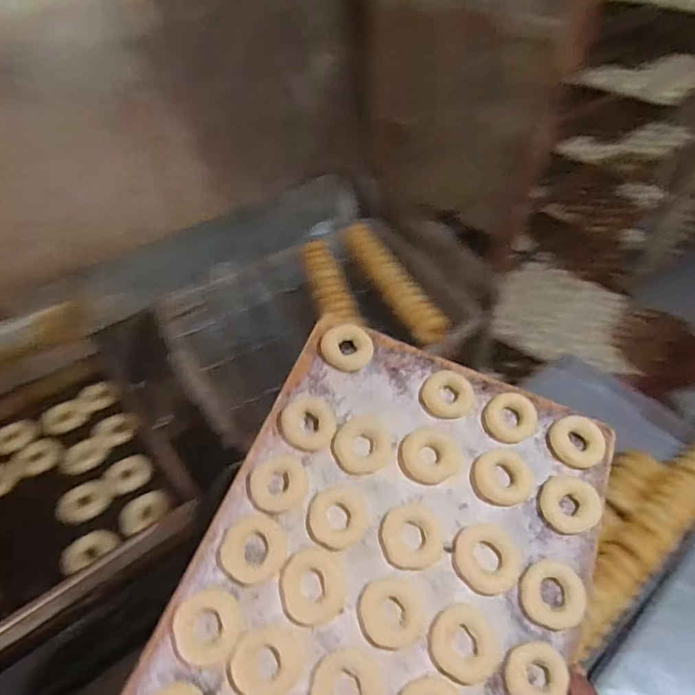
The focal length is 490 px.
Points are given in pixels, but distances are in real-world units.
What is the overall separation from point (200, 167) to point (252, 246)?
0.242 m

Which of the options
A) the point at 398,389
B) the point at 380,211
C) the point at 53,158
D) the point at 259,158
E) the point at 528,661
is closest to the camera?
the point at 528,661

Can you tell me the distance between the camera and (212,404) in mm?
981

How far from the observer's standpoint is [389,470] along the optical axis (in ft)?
1.949

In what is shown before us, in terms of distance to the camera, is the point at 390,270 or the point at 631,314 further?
the point at 631,314

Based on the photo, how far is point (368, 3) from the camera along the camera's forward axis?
113.0 cm

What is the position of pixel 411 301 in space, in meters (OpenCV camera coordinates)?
(0.147, -0.107, 1.137)

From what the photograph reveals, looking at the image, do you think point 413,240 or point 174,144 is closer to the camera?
point 174,144

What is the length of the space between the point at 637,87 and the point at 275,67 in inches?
35.49

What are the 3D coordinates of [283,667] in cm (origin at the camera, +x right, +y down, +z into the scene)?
(-6.5, 32.4, 49.7)

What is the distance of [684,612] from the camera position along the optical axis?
0.740 meters

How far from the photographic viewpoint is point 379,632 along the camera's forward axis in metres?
0.516

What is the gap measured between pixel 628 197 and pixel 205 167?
1.344m

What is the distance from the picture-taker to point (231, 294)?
1197 millimetres

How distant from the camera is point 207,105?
1169 mm

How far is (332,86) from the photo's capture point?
1.263 metres

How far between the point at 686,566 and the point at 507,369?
2.449 ft

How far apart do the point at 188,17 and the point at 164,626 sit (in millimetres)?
1156

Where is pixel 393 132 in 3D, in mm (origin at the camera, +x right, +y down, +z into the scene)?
(120, -565, 1292)

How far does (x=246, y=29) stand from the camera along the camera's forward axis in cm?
113.7

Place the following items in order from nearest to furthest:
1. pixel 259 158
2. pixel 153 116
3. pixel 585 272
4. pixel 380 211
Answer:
pixel 153 116 → pixel 259 158 → pixel 380 211 → pixel 585 272

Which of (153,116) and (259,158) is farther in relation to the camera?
(259,158)

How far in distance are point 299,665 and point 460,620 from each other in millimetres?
174
